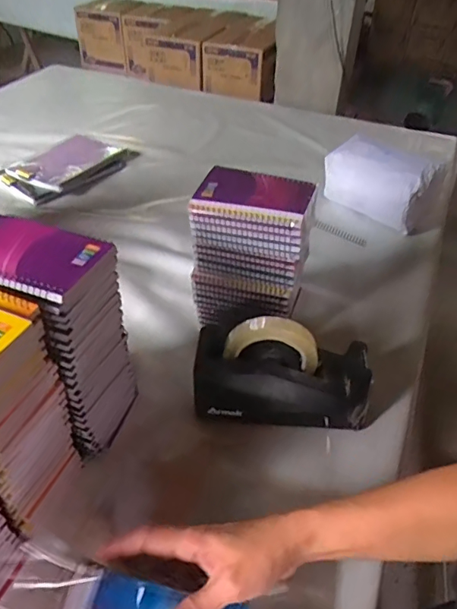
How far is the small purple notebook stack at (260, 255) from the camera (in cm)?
61.8
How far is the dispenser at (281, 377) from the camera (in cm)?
56.7
